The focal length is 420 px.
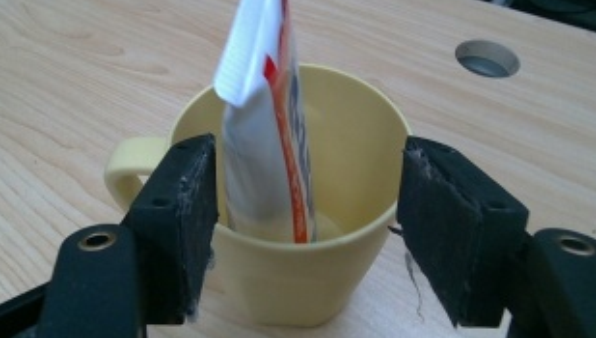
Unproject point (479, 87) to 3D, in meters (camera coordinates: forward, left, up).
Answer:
(0.321, -0.136, 0.061)

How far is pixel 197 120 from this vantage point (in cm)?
16.3

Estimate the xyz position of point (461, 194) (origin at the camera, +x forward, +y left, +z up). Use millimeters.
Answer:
(80, -31, -5)

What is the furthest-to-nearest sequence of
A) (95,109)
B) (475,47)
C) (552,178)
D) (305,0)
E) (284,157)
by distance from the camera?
(305,0)
(475,47)
(95,109)
(552,178)
(284,157)

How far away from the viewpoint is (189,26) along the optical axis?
36.4 cm

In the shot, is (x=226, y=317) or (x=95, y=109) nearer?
(x=226, y=317)

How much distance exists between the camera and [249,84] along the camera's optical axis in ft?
0.273

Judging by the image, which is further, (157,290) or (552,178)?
(552,178)

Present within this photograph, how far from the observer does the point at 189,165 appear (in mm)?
87

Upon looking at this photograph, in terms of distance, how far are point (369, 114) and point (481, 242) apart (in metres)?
0.104

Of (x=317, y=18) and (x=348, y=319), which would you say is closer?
(x=348, y=319)

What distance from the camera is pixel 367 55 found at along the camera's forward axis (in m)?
0.343

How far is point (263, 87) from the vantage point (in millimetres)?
87

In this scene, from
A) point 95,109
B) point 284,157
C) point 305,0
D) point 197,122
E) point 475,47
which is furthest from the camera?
point 305,0

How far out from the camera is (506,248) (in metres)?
0.076

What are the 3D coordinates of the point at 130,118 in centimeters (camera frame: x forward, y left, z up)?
(29.2, 12.0, 3.6)

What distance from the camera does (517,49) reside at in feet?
1.156

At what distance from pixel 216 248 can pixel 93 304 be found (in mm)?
84

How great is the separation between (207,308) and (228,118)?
6.01 inches

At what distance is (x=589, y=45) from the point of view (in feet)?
1.176

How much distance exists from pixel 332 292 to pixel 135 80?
0.237 meters

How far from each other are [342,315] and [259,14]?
0.532 ft

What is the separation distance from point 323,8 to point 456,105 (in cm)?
15.7
